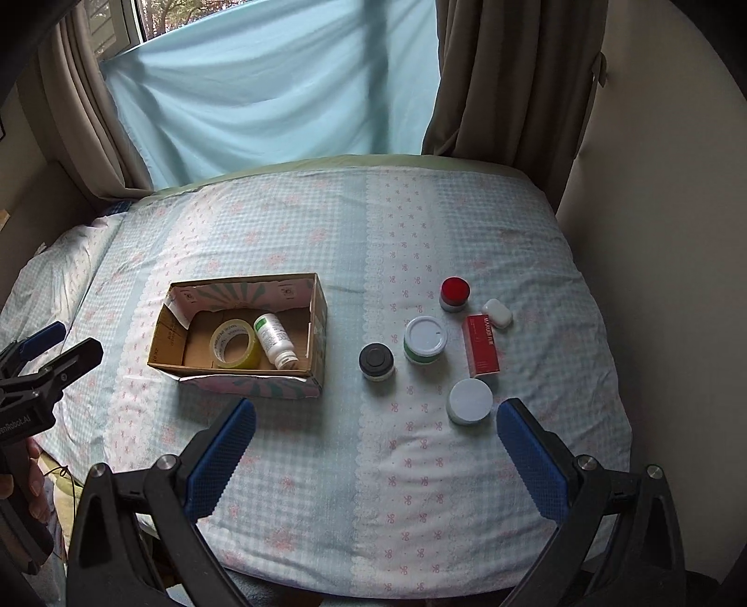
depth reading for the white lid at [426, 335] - 44.8cm
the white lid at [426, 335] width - 6.8cm
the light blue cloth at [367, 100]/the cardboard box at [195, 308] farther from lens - The light blue cloth
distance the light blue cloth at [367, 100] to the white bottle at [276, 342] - 87.7cm
